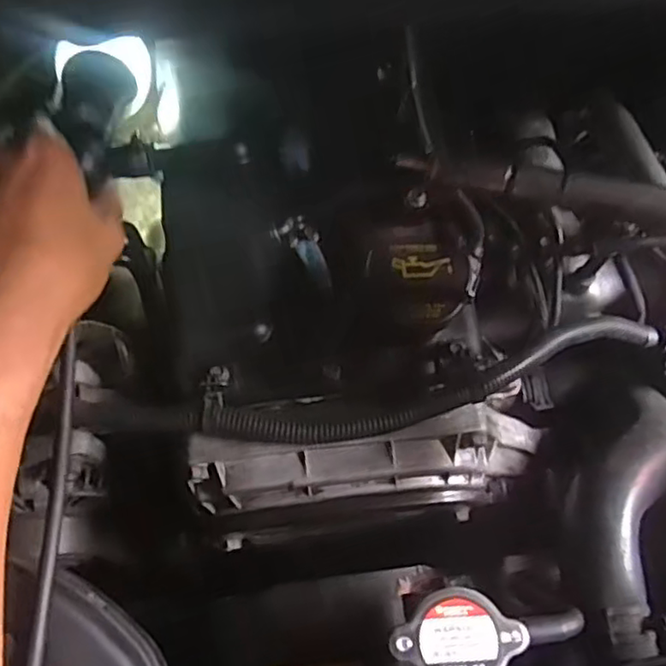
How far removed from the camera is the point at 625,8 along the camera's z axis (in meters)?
0.491

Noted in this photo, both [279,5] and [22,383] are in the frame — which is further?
[279,5]

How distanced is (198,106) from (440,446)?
0.977 ft

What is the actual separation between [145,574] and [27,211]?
340 mm

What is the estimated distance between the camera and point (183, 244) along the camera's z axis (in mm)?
458

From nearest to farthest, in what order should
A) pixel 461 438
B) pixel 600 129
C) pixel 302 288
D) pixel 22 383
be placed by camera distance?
pixel 22 383, pixel 461 438, pixel 302 288, pixel 600 129

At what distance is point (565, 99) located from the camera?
0.537m

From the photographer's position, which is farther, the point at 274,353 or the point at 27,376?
the point at 274,353

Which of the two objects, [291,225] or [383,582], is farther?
[291,225]

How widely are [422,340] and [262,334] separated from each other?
4.10 inches

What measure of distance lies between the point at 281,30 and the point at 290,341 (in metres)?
0.230

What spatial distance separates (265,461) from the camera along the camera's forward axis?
387 mm

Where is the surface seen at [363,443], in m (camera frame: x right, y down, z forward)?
(0.018, 0.066, 0.391)

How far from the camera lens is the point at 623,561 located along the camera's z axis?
37.1 cm

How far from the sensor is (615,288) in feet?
1.623

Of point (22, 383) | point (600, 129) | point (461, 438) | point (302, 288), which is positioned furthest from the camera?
point (600, 129)

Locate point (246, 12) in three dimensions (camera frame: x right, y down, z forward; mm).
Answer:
(-62, -231, 468)

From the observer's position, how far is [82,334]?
19.31 inches

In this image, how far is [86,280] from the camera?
31.1 cm

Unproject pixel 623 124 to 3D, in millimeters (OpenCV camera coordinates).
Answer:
(237, -170, 529)

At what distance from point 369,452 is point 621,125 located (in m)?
0.350

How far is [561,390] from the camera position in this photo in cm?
52.4

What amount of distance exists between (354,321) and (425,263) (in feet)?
0.260
